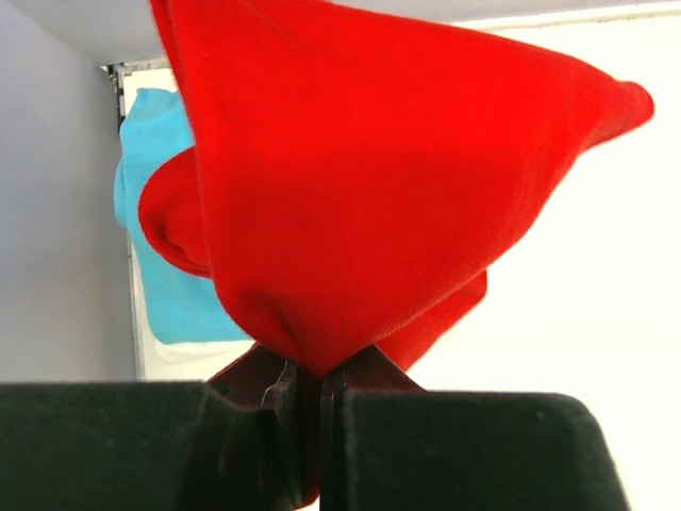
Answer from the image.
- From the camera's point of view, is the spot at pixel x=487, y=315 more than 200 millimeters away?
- yes
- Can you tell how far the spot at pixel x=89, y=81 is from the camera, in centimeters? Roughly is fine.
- approx. 41 centimeters
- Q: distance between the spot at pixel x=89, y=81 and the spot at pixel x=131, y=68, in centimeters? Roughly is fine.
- approx. 4 centimeters
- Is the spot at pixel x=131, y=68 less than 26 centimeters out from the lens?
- no
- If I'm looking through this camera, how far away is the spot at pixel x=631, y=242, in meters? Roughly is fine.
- approx. 0.40 meters
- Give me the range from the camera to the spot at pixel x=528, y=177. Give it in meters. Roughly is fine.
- approx. 0.14 meters
